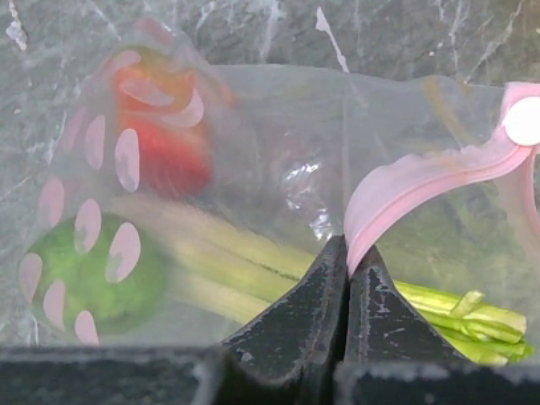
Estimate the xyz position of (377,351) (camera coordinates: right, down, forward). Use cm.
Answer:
(1.5, 2.0, 7.7)

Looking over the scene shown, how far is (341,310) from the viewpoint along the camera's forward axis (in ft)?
0.328

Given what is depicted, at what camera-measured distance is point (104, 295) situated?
0.395 m

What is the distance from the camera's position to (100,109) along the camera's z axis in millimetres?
441

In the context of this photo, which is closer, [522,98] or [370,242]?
[370,242]

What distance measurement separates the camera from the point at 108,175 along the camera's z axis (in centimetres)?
42.1

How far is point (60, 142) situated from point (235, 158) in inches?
5.28

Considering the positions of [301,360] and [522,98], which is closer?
[301,360]

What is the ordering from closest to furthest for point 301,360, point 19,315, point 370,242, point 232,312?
point 301,360 < point 370,242 < point 232,312 < point 19,315

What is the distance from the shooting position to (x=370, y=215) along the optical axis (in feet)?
0.444

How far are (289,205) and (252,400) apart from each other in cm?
37.8

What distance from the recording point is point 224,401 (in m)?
0.038

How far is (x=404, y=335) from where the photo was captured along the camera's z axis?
0.083 m

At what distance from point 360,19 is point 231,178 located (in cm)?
16.7

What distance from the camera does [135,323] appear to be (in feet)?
1.285

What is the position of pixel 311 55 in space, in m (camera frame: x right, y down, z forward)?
(0.034, -0.117, 0.454)

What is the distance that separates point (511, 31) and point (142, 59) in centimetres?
29.2

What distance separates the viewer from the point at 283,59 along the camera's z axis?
0.455m

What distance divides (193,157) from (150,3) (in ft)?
0.478

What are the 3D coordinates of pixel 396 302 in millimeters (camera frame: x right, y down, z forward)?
(22, 17, 98)

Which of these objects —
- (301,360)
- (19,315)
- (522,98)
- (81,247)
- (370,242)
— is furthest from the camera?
(19,315)

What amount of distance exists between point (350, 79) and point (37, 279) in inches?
10.45

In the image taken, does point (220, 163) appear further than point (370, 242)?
Yes
